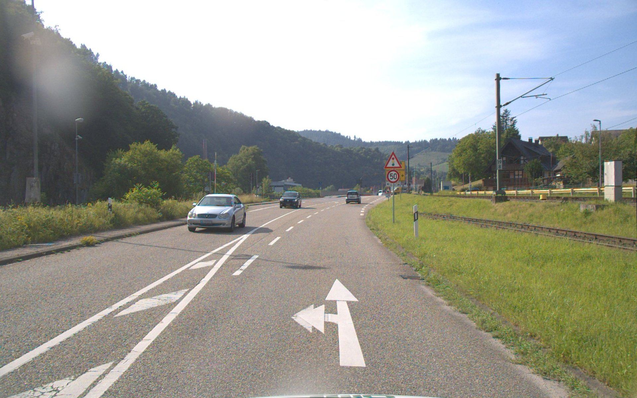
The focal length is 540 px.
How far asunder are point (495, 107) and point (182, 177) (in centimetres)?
4072

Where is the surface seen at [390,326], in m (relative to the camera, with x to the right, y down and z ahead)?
(0.75, 1.40, 6.01)

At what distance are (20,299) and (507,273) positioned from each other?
22.6 ft

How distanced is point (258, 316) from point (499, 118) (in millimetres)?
30499

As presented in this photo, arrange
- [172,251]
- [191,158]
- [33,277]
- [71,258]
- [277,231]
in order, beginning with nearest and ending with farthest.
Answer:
1. [33,277]
2. [71,258]
3. [172,251]
4. [277,231]
5. [191,158]

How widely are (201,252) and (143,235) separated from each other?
503cm

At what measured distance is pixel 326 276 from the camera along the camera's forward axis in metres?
9.38

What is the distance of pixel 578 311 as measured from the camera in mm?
5700

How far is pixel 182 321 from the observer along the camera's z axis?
5.98 metres

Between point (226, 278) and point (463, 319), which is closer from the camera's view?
point (463, 319)

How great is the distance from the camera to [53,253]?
475 inches

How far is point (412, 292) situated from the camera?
26.8ft

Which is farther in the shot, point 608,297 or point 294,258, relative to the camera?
point 294,258

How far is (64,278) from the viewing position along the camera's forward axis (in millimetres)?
8721

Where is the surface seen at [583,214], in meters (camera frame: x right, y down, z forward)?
(10.10, 0.68, 20.82)

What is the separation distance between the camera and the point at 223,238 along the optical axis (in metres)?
16.5

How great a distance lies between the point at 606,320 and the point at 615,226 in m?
14.1

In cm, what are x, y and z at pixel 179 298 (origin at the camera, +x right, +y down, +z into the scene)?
(-193, 132, 717)

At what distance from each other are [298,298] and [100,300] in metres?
2.64

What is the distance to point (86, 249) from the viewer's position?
505 inches

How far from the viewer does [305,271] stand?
10006 millimetres

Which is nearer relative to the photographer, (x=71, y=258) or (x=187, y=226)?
(x=71, y=258)

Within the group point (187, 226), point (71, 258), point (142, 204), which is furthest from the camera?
point (142, 204)
